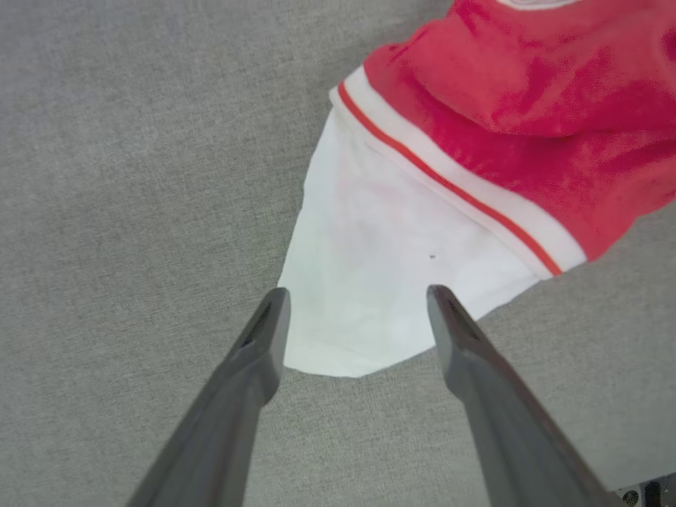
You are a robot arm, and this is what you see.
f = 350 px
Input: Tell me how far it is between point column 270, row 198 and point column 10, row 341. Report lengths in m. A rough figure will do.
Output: 0.16m.
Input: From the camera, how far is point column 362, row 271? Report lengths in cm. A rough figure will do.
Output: 14cm.
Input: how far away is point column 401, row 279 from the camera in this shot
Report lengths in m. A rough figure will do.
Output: 0.14m.
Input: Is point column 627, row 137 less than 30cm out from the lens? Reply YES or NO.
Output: YES.
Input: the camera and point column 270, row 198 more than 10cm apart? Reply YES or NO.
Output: YES.
